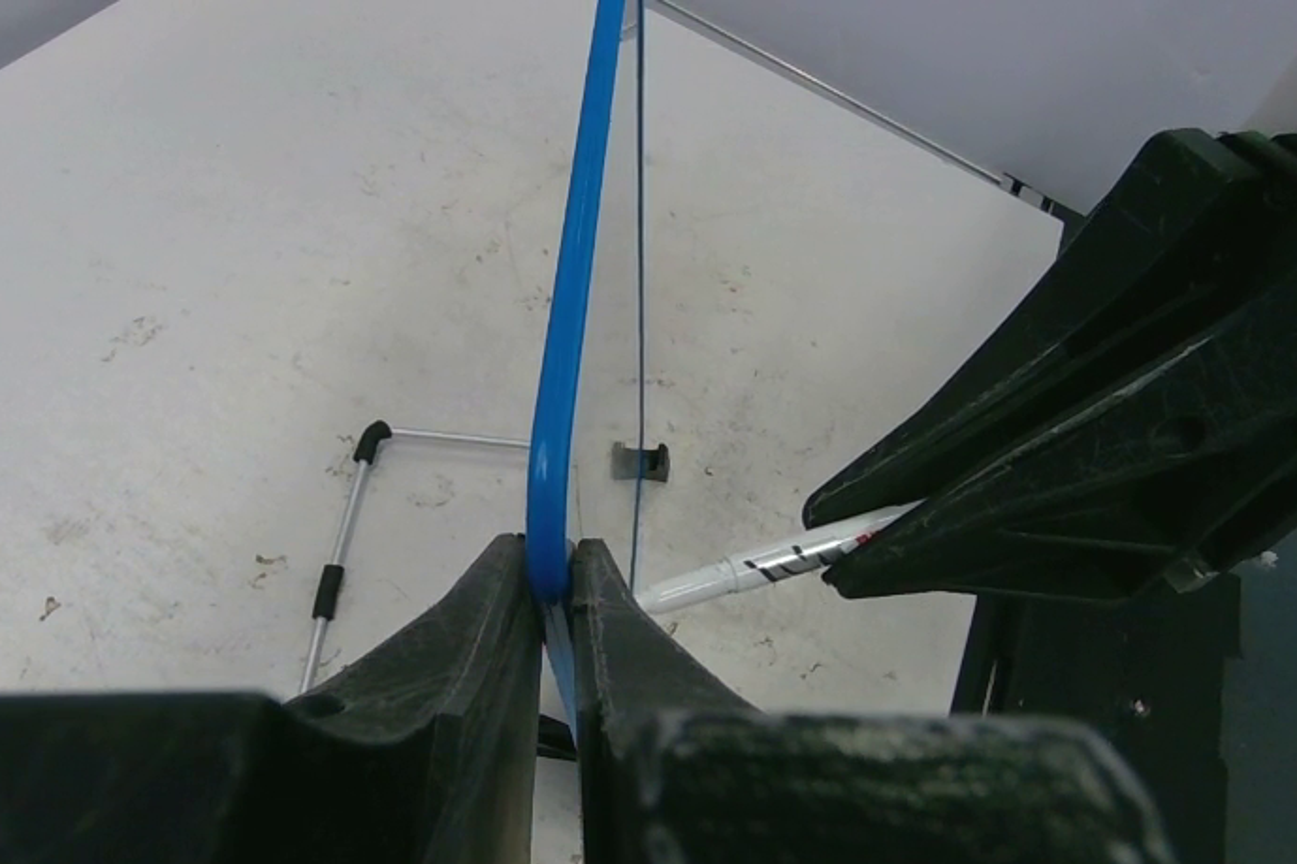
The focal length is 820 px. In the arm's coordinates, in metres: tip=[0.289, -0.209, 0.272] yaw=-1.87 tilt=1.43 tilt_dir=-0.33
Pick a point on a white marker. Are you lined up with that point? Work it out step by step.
White marker: pixel (748, 569)
Spot straight below the gripper: (446, 786)
Error right in the picture ≈ 0.055 m
Error up in the picture ≈ 0.018 m
Picture right, in the arm's axes = (cos(yaw), sin(yaw)) = (cos(-1.87), sin(-1.87)) = (-0.295, -0.956)
Picture up, in the arm's axes = (-sin(yaw), cos(yaw)) = (0.956, -0.295)
Move = error right × picture right + error up × picture up = 0.055 × (-0.295, -0.956) + 0.018 × (0.956, -0.295) = (0.001, -0.058) m
Goal = tip + move = (0.289, -0.209) + (0.001, -0.058) = (0.290, -0.267) m
Length of the move = √(0.001² + (-0.058)²) = 0.058 m
Lined up (within 0.02 m)? 0.058 ≥ 0.02, so no
